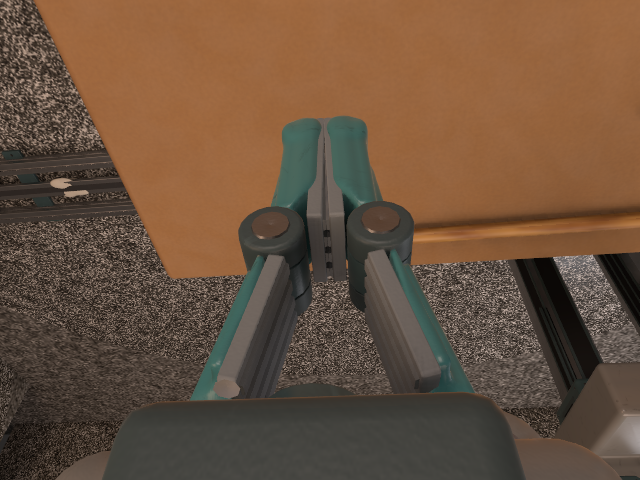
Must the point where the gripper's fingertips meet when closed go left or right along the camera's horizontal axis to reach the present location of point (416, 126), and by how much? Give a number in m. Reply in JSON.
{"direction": "right", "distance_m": 0.111}

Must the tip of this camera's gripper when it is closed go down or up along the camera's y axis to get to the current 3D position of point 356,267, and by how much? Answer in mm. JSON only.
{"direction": "down", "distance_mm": 25}

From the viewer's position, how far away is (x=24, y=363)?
239.4 cm

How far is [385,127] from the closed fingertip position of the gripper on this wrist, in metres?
0.430

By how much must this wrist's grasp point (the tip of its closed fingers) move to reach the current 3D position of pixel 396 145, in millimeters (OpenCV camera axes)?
(91, -97, 425)

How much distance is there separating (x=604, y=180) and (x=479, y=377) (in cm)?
203.9

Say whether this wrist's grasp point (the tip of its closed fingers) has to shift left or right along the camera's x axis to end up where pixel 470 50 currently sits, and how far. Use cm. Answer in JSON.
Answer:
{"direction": "right", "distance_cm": 15.5}

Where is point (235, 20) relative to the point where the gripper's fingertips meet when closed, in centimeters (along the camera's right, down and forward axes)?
(-8.7, -20.2, 32.8)

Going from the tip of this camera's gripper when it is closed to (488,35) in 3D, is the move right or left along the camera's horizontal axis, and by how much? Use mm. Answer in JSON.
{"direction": "right", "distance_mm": 170}

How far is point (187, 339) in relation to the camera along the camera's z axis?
87.28 inches

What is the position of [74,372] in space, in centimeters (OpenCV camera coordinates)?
(-130.3, 70.3, 244.7)

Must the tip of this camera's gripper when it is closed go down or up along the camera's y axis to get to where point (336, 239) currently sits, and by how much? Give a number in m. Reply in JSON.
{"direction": "down", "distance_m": 0.018}

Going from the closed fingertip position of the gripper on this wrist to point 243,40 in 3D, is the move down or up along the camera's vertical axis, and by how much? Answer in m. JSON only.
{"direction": "up", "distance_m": 0.188}

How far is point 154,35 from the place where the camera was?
47.5 centimetres

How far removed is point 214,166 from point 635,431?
0.755 meters

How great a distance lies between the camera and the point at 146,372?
2.434m

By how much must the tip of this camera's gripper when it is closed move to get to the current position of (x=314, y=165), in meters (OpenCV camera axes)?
(-0.003, -0.001, -0.017)

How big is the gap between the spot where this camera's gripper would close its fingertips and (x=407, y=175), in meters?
0.472

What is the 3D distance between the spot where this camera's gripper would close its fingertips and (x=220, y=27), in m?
0.401

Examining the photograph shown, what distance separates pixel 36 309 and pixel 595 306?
2.468 m
